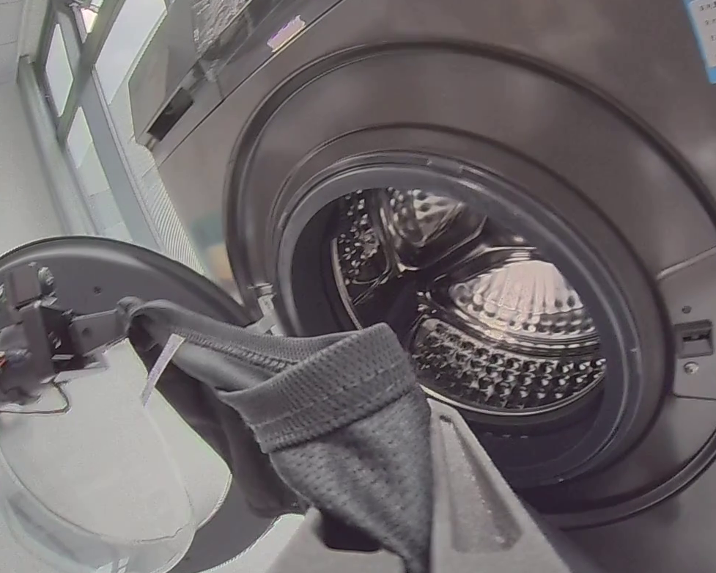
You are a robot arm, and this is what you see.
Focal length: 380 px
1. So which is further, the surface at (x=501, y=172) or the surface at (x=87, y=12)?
the surface at (x=87, y=12)
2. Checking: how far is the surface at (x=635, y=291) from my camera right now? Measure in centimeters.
17.8 cm
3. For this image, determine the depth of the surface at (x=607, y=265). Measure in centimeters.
18.1 cm
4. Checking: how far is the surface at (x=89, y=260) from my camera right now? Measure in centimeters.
35.2 cm
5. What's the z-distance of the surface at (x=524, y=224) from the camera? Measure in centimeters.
19.3 cm
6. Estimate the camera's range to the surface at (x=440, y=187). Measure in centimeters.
21.4 cm
